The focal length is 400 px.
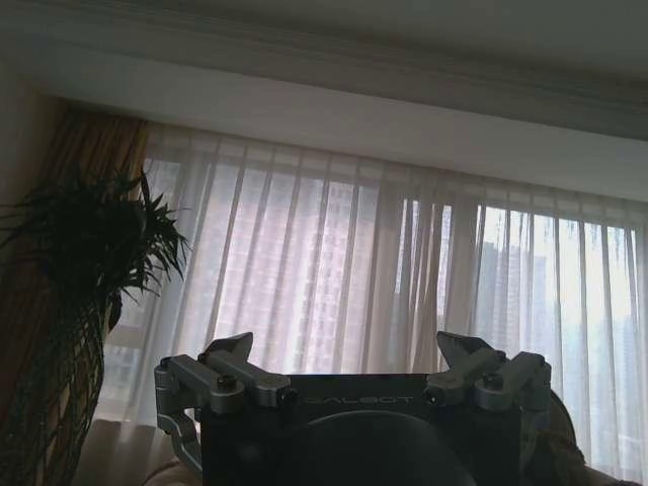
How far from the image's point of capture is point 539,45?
5.612 feet

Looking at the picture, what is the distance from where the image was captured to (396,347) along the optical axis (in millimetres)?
2463

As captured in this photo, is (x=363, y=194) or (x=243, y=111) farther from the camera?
(x=363, y=194)

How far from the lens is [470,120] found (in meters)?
1.935

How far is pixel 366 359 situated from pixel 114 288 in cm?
145.0

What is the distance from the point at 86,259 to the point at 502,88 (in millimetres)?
2010

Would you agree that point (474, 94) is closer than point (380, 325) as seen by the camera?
Yes

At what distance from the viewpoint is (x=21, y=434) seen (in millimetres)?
1525

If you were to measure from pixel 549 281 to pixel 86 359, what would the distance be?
270.1 cm

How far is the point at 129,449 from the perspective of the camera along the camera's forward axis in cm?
225.6

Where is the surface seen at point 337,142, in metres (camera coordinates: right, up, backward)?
(0.073, 0.636, -2.398)

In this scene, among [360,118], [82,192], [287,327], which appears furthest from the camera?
[287,327]

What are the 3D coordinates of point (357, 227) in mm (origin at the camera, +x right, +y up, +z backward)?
(212, 136, -2612)

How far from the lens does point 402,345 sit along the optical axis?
97.21 inches

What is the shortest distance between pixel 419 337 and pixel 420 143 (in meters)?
1.174

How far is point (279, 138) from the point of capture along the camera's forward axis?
2478 millimetres

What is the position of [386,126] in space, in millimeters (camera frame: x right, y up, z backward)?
(321, 645, -2106)

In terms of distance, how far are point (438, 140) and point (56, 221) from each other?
1876 millimetres

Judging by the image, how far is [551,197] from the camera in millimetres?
2781

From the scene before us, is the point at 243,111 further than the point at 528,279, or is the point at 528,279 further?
the point at 528,279

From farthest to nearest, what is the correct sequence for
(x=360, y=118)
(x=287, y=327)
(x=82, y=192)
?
1. (x=287, y=327)
2. (x=360, y=118)
3. (x=82, y=192)

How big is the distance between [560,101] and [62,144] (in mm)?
2779

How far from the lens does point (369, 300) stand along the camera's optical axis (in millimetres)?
2515
